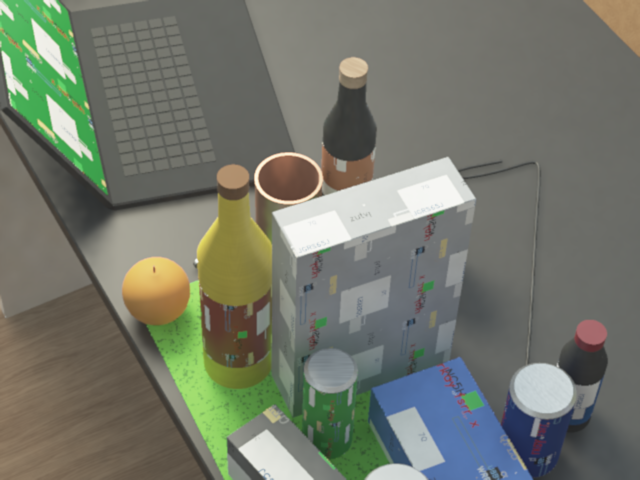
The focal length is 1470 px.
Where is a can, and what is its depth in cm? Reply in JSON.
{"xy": [329, 401], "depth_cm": 144.1}
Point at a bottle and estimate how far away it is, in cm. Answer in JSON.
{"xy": [585, 369], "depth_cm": 147.8}
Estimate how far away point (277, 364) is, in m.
1.554
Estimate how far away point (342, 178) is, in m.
1.665
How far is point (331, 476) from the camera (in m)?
1.435
